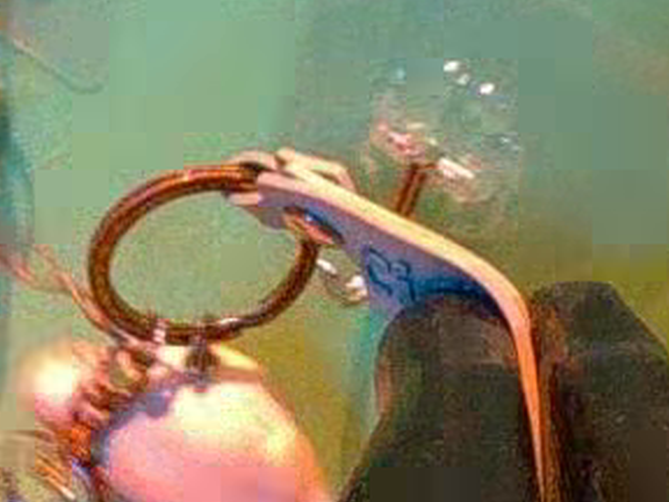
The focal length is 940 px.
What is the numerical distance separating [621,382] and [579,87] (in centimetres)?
4.2

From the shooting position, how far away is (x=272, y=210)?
4.44 inches

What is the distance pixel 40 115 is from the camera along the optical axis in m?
0.161

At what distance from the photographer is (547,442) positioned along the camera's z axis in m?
0.077

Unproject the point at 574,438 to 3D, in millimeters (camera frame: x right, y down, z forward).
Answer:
(19, 15, 72)

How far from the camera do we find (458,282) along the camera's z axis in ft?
0.318

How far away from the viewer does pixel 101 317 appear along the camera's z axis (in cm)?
12.4

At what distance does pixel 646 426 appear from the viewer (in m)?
0.069

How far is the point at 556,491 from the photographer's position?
73 millimetres

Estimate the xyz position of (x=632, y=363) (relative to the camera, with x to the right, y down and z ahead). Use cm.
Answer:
(2.5, 0.9, 7.6)

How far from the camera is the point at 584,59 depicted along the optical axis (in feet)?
0.334

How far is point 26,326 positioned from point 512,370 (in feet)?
0.429

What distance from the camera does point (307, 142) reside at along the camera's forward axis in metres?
0.126

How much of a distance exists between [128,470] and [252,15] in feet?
0.198

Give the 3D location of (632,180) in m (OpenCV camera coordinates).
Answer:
(0.034, -0.008, 0.103)
